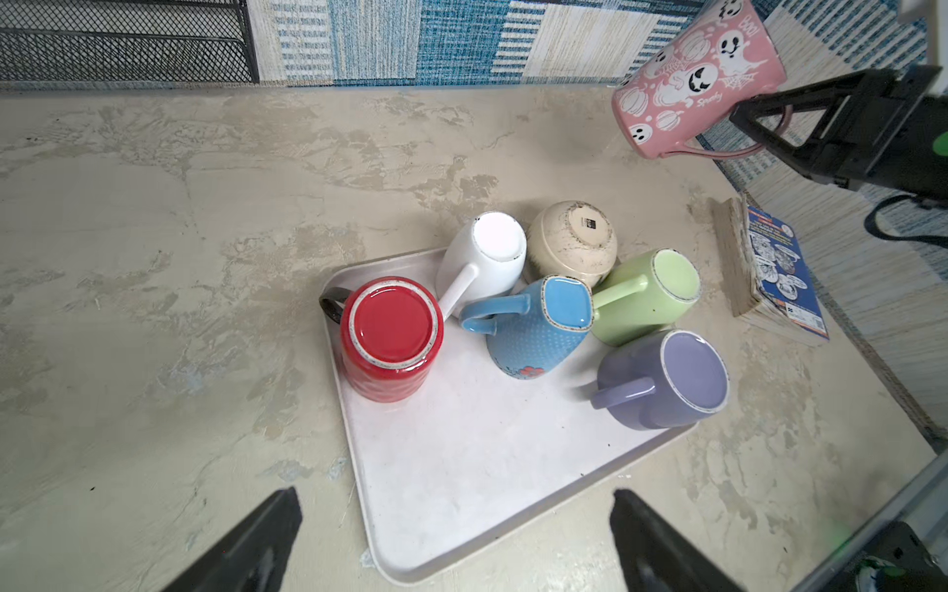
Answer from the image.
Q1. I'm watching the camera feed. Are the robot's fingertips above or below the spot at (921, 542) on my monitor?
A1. Above

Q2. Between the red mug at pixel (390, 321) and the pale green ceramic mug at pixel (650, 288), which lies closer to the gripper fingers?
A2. The red mug

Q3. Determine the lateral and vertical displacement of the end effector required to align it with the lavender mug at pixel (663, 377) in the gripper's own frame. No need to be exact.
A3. Right: 18 centimeters / down: 11 centimeters

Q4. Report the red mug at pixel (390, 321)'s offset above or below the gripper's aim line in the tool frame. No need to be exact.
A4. Down: 5 centimeters

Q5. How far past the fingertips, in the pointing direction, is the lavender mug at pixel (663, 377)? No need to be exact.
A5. 16 centimeters

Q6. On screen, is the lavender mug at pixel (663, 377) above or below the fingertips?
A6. Above

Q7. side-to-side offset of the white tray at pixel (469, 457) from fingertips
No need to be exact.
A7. Right: 1 centimeter

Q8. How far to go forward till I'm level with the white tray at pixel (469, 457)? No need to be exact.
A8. 15 centimeters

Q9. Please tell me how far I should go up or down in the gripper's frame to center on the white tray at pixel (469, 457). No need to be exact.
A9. Down: 18 centimeters

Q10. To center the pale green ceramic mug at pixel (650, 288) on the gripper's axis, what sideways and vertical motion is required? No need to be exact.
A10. Right: 19 centimeters / down: 6 centimeters

